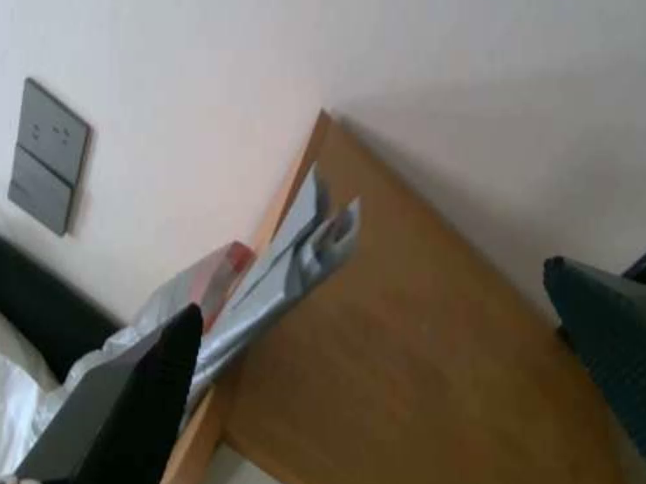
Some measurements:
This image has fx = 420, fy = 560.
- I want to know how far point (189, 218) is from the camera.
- 0.616m
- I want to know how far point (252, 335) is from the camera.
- 0.218m
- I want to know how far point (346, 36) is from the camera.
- 0.453m
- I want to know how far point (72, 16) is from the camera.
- 0.517m
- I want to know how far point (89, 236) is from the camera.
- 0.677m
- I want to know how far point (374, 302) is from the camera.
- 0.370m
